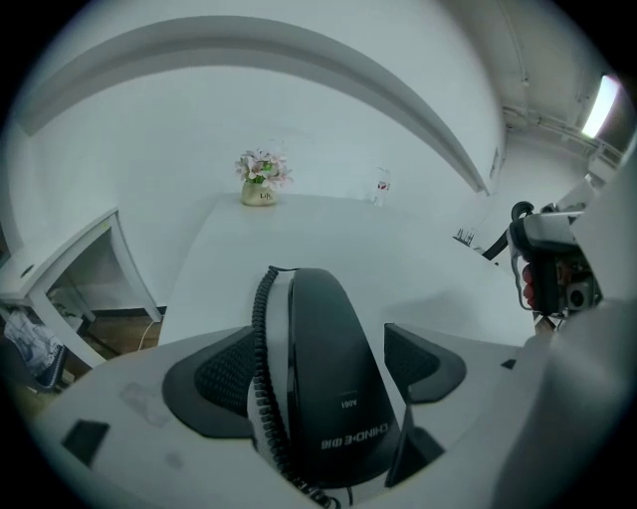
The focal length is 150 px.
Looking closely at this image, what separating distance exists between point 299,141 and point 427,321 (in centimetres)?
79.0

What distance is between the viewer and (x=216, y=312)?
144 millimetres

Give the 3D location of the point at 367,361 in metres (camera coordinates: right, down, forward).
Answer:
(0.032, 0.072, 0.084)

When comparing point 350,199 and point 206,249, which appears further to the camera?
point 350,199

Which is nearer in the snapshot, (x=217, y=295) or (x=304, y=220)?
(x=217, y=295)

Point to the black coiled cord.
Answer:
(261, 339)

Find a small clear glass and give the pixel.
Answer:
(383, 184)

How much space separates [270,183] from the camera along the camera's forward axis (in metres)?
0.41

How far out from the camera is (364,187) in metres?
0.87

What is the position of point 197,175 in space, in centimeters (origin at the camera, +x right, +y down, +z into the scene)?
(-51.2, -32.6, 48.5)

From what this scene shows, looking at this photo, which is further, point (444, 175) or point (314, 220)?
point (444, 175)

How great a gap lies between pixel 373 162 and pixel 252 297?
0.98 metres

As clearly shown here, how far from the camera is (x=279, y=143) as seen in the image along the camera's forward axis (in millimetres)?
571

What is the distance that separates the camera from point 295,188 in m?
0.71

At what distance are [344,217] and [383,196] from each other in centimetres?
44.4

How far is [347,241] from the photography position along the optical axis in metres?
0.34

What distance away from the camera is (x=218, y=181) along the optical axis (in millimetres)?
539

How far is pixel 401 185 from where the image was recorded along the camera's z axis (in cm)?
98.5

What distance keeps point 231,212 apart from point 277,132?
0.44 metres
